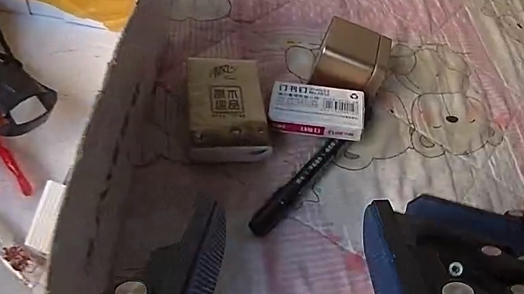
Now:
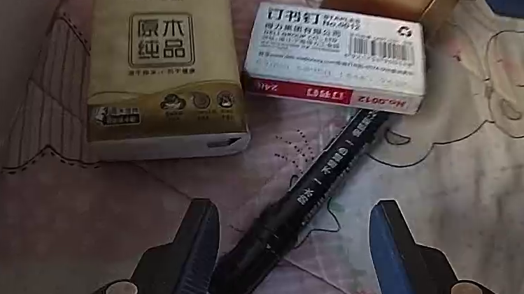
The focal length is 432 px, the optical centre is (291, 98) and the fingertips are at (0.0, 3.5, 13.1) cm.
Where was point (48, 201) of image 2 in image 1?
[163, 182]
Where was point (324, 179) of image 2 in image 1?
[310, 172]
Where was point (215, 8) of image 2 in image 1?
[252, 84]
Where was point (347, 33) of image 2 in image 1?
[322, 98]
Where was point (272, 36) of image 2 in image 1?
[282, 99]
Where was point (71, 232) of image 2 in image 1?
[176, 198]
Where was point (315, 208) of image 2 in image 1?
[304, 189]
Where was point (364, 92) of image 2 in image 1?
[330, 128]
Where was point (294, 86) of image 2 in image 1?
[294, 125]
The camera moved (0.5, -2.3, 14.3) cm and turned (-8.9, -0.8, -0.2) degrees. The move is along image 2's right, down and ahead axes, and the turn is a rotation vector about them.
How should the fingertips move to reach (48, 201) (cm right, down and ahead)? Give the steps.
Match in image 1: (163, 182)
Lens distortion: too large to triangulate
Estimated depth ~ 13.3 cm
Right of the camera ~ -8.7 cm
Down from the camera ~ 3.7 cm
Offset = (right, down, depth) - fingertips = (-8.7, 3.7, 13.3) - (0.0, 3.5, 13.1) = (-8.7, 0.2, 0.2) cm
Between the fingers? no
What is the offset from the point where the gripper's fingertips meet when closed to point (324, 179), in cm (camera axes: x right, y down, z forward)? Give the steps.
Match in image 1: (310, 172)
Lens distortion: small
With the camera's turn undone = (310, 172) rotated by (8.9, 0.8, 0.2) degrees = (316, 104)
Parallax in y = 104 - 179 = -75 px
Pixels from centre = 104 - 98 = 6 px
Depth = (focal length * move down - pixels from centre * move ahead) / parallax = (432 * (-2.3) - 6 * 14.3) / (-75) = (-993.6 - 85.8) / (-75) = -1079.4 / (-75) = 14.4 cm
Right of the camera = (x - centre x) * depth / focal length = (324 - 291) * 14.4 / 432 = 1.1 cm
Down from the camera = (y - centre y) * depth / focal length = (179 - 98) * 14.4 / 432 = 2.7 cm
Offset = (right, down, depth) - fingertips = (1.1, 2.7, 14.4) - (0.0, 3.5, 13.1) = (1.1, -0.8, 1.3) cm
Between the fingers? maybe
